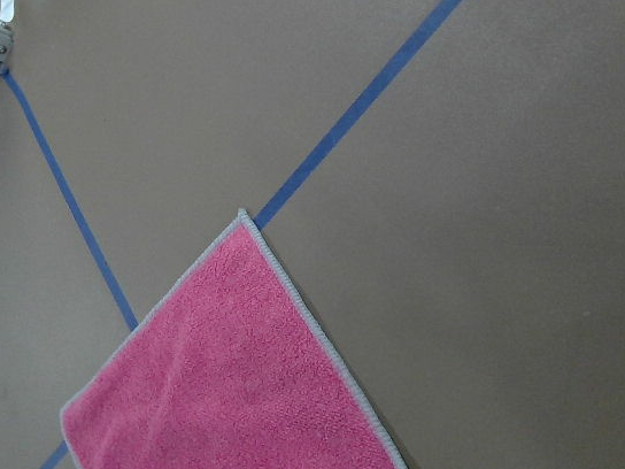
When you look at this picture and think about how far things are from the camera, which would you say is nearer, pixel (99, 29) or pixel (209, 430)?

pixel (209, 430)

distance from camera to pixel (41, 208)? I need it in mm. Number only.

490

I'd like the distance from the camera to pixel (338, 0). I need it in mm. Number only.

330

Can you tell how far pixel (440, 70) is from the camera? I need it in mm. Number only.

288

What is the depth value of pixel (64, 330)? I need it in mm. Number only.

452

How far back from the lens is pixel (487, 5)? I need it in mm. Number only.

277

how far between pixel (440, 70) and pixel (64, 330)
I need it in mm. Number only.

367

